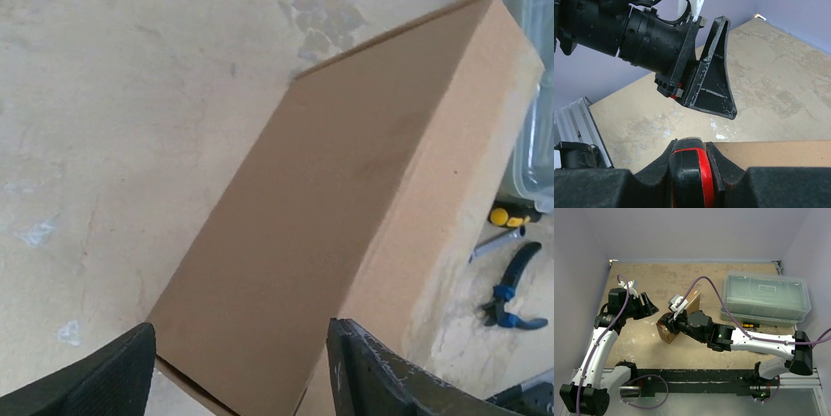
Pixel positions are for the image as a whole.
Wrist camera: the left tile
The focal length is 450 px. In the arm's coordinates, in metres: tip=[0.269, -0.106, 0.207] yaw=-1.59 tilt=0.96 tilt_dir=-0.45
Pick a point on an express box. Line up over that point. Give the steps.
Express box: pixel (324, 228)
Where the gripper would land: (114, 285)
Error right in the picture ≈ 0.072 m
Error up in the picture ≈ 0.037 m
Picture right, in the arm's axes = (cos(yaw), sin(yaw)) = (cos(-1.59), sin(-1.59)) = (-0.019, -1.000)
Picture up, in the arm's axes = (-sin(yaw), cos(yaw)) = (1.000, -0.019)
Move = error right * picture right + error up * picture up = 0.072 * (-0.019, -1.000) + 0.037 * (1.000, -0.019) = (0.036, -0.073) m
New position = tip + move = (0.269, -0.106) + (0.036, -0.073) = (0.305, -0.179) m
Length of the move = sqrt(0.036^2 + (-0.073)^2) = 0.081 m
Lined up to begin with (within 0.02 m)? 0.081 >= 0.02, so no
